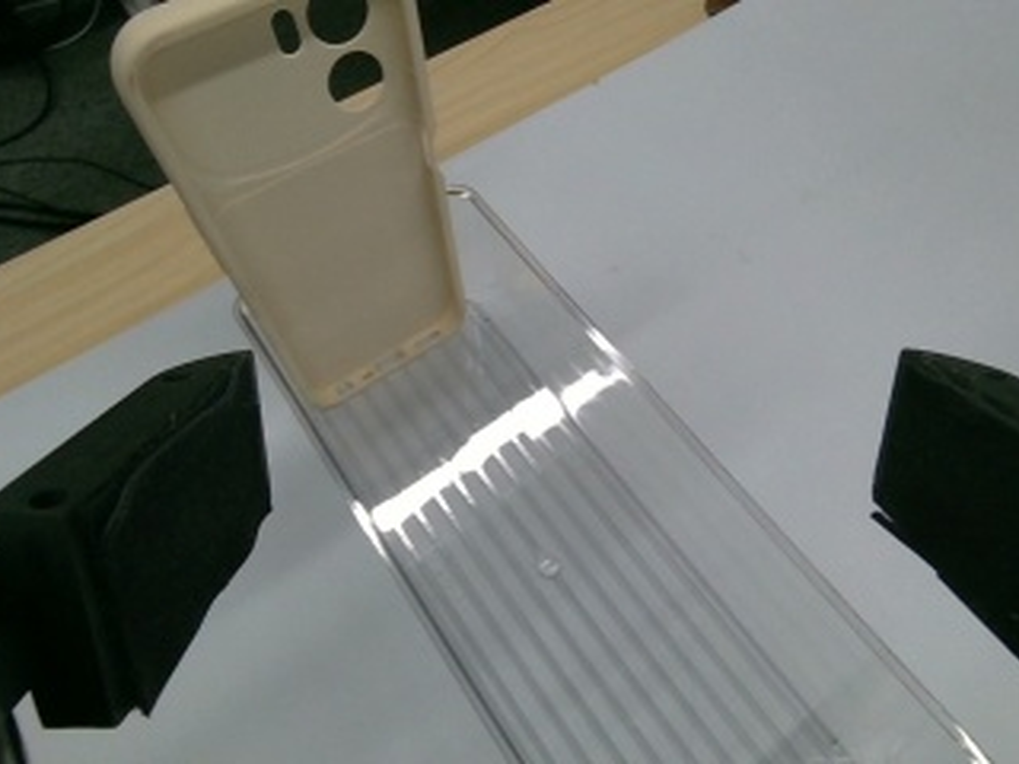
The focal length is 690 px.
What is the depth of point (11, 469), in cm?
28.7
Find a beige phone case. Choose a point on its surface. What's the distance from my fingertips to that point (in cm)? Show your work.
Where the fingertips would meet: at (590, 394), depth ≈ 11.2 cm
Beige phone case: at (300, 167), depth ≈ 21.5 cm
Ahead = object depth - fingertip depth = 21.5 - 11.2 = 10.3 cm
Right of the fingertips ≈ -8.1 cm
Down from the fingertips ≈ -6.9 cm
Distance = √(ahead² + right² + down²) = √(10.3² + (-8.1)² + (-6.9)²) = 14.8 cm
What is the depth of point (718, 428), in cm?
30.0
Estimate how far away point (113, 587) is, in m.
0.062
